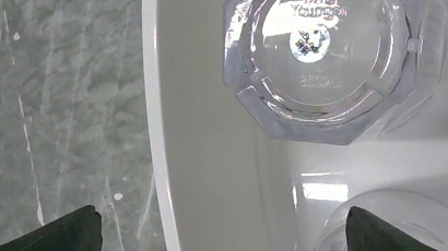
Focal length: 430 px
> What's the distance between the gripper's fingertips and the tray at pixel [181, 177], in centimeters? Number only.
4.4
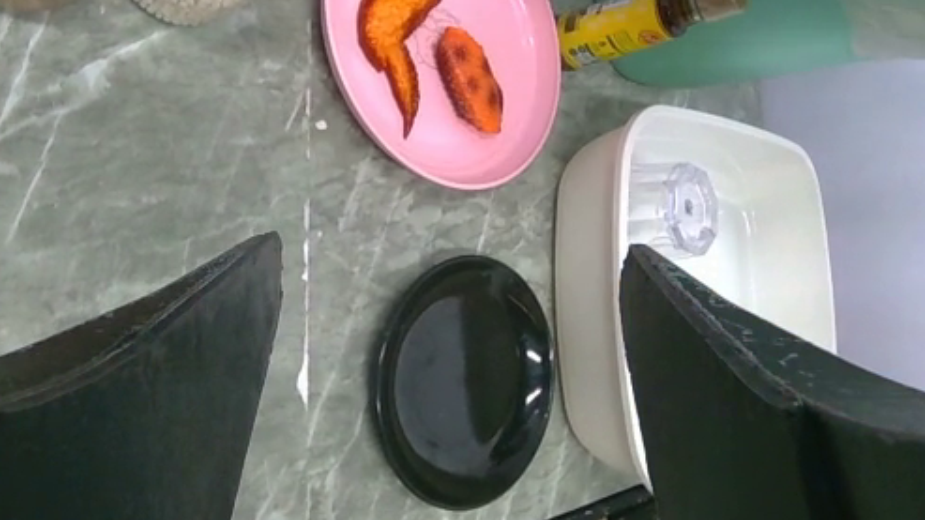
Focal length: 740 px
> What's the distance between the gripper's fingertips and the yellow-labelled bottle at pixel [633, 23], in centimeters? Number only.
39.5
